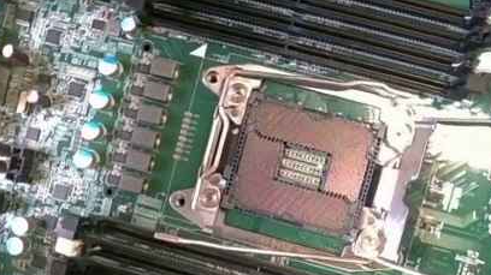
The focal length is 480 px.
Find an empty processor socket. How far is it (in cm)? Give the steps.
Pixel: (297, 159)
Edges: (236, 150), (367, 183)
Size in the image = √((367 - 236)² + (183 - 150)²) = 135 px
True size ≈ 5.7 cm
Distance = focal length · true size / size in the image = 480 · 5.7 / 135 = 20.3 cm
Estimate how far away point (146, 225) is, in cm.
21.0
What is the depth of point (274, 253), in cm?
19.3
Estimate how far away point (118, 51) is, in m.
0.211
